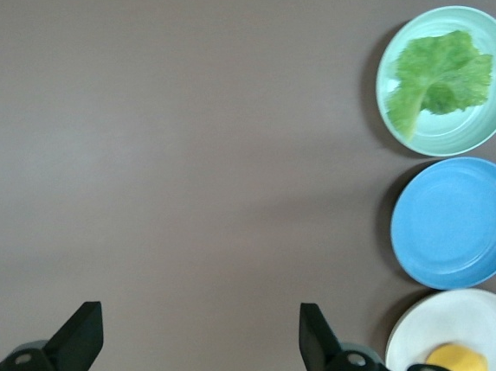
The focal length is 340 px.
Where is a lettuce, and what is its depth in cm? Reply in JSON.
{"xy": [442, 73], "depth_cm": 45.1}
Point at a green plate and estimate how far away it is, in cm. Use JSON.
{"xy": [450, 134], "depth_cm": 47.7}
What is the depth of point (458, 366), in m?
0.493
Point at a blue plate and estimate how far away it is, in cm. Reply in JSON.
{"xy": [442, 232], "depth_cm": 49.7}
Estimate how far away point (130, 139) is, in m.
0.472
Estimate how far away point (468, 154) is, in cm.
49.5
